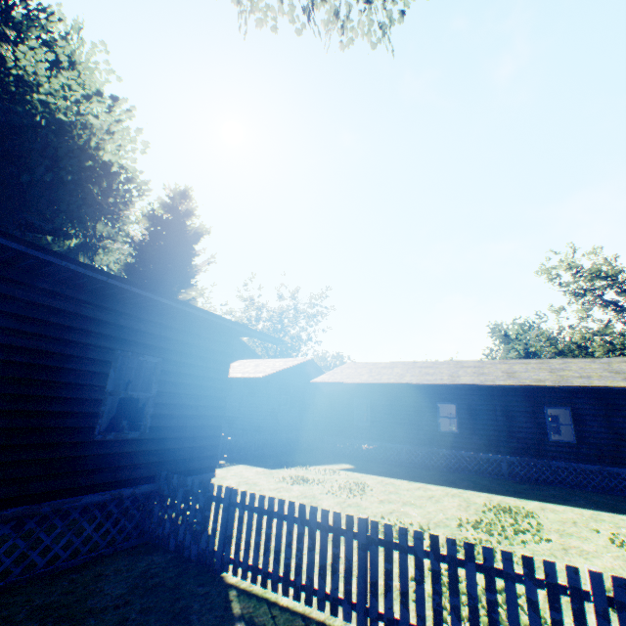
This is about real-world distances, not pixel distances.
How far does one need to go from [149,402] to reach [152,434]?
659mm

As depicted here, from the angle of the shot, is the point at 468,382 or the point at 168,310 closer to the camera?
the point at 168,310

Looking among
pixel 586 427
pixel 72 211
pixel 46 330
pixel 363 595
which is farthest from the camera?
pixel 72 211

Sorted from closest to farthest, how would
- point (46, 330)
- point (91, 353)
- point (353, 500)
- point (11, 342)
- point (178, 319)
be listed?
point (11, 342) → point (46, 330) → point (91, 353) → point (178, 319) → point (353, 500)

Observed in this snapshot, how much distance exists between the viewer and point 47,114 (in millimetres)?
14750

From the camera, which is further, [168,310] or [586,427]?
[586,427]

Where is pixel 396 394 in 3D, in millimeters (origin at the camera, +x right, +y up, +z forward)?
(5106, -4986, 19109)

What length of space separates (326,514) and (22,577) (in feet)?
14.9

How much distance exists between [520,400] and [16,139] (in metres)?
28.7

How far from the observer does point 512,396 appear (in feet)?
53.5

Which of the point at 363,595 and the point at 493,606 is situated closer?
the point at 493,606

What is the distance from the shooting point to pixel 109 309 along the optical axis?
5.93 meters

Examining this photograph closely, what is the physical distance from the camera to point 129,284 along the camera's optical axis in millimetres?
5027

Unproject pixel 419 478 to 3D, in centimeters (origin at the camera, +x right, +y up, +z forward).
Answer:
(484, -757, 1429)

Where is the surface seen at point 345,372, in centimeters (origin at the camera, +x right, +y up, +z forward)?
(237, -427, 2259)

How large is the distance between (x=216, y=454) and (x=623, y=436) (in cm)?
1743

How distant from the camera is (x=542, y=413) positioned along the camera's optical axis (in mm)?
15516

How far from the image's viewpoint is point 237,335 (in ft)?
28.0

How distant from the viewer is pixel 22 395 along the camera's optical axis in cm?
471

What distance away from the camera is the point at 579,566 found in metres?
6.32

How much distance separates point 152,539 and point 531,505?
1199 centimetres

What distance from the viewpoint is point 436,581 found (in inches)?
149

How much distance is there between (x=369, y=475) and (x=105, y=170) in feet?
68.5
